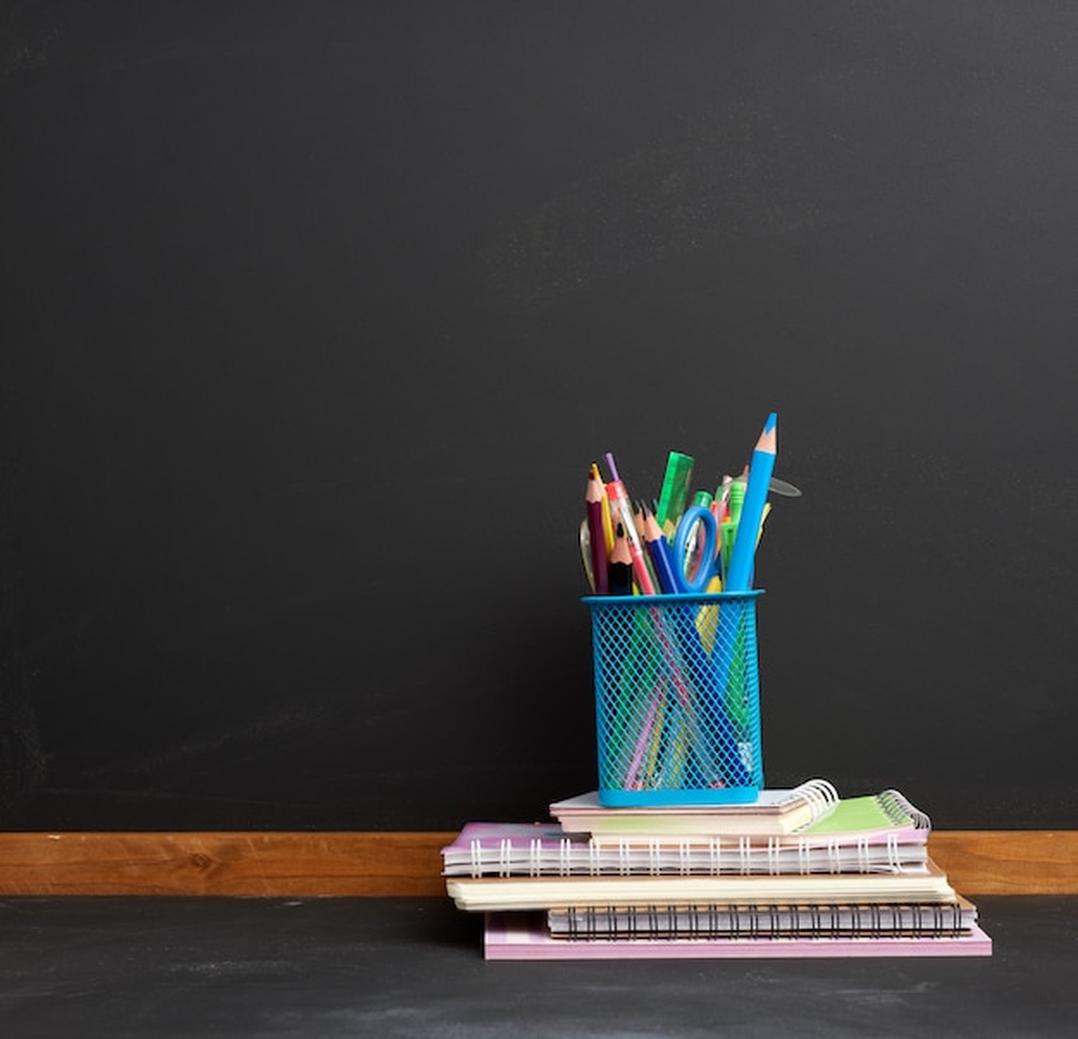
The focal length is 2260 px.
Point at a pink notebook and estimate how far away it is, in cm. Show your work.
Position in the image: (725, 948)
Edge pixels: (484, 941), (991, 948)
Size in pixels = sqrt((991 - 484)^2 + (948 - 941)^2) = 507 px
Physical size ≈ 22.5 cm
Depth = focal length * physical size / size in pixels = 2260 * 22.5 / 507 = 100.3 cm
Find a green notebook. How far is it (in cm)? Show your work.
Position in the image: (868, 817)
Edge pixels: (798, 831), (927, 815)
Size in pixels = sqrt((927 - 798)^2 + (831 - 815)^2) = 130 px
Physical size ≈ 6.1 cm
Depth = focal length * physical size / size in pixels = 2260 * 6.1 / 130 = 106.0 cm
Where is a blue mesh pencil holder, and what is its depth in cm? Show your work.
Position in the image: (677, 698)
Edge pixels: (670, 595), (684, 803)
Size in pixels = sqrt((684 - 670)^2 + (803 - 595)^2) = 208 px
Physical size ≈ 9.7 cm
Depth = focal length * physical size / size in pixels = 2260 * 9.7 / 208 = 105.4 cm
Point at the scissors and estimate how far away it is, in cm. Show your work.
Position in the image: (696, 550)
Edge pixels: (693, 593), (700, 505)
Size in pixels = sqrt((700 - 693)^2 + (593 - 505)^2) = 88 px
Physical size ≈ 4.1 cm
Depth = focal length * physical size / size in pixels = 2260 * 4.1 / 88 = 105.3 cm
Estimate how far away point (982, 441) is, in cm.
115.9
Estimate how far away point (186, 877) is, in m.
1.171
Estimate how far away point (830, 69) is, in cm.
117.2
